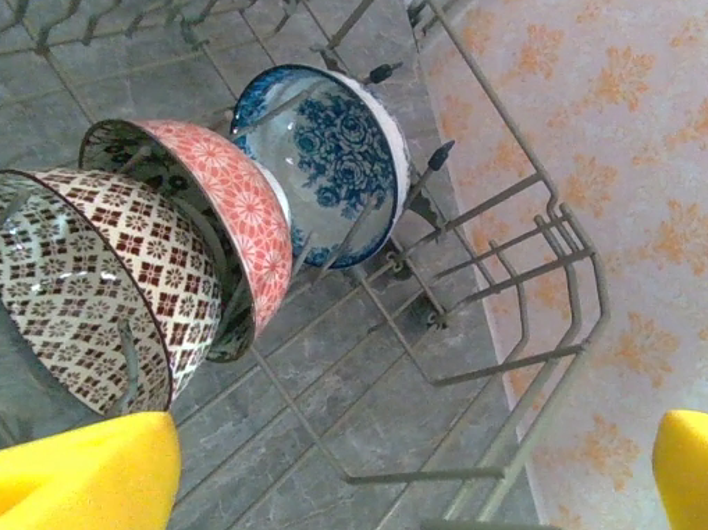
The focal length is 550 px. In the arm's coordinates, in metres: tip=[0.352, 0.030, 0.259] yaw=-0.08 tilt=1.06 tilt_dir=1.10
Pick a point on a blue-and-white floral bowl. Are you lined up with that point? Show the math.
Blue-and-white floral bowl: pixel (334, 162)
Where the gripper would land if lowered straight down: (143, 491)
Error right in the image ≈ 0.063 m
Error up in the image ≈ 0.191 m
Image right, in the arm's axes = (cos(yaw), sin(yaw)) = (cos(-0.08), sin(-0.08)) = (0.997, -0.080)
Image up, in the arm's axes = (-sin(yaw), cos(yaw)) = (0.080, 0.997)
Move = error right × image right + error up × image up = 0.063 × (0.997, -0.080) + 0.191 × (0.080, 0.997) = (0.078, 0.185) m
New position = tip + move = (0.352, 0.030) + (0.078, 0.185) = (0.430, 0.215) m
Length of the move = √(0.078² + 0.185²) = 0.201 m
Lined up (within 0.02 m)? 0.201 ≥ 0.02, so no
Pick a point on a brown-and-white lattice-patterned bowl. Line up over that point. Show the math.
Brown-and-white lattice-patterned bowl: pixel (91, 287)
Where the gripper would land if lowered straight down: (143, 491)
Error right in the image ≈ -0.048 m
Error up in the image ≈ 0.090 m
Image right, in the arm's axes = (cos(yaw), sin(yaw)) = (cos(-0.08), sin(-0.08)) = (0.997, -0.080)
Image up, in the arm's axes = (-sin(yaw), cos(yaw)) = (0.080, 0.997)
Move = error right × image right + error up × image up = -0.048 × (0.997, -0.080) + 0.090 × (0.080, 0.997) = (-0.041, 0.094) m
New position = tip + move = (0.352, 0.030) + (-0.041, 0.094) = (0.311, 0.124) m
Length of the move = √((-0.041)² + 0.094²) = 0.103 m
Lined up to begin with (within 0.02 m)? 0.103 ≥ 0.02, so no
